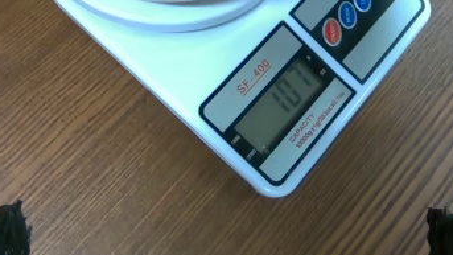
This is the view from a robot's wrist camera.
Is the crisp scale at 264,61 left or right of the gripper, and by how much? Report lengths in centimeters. right 1.4
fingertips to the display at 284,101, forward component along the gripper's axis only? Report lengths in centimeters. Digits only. 12.4
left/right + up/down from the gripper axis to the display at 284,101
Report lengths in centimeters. right 2.5 / down 3.5
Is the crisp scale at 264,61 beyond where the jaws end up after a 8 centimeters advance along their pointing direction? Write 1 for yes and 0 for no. 1
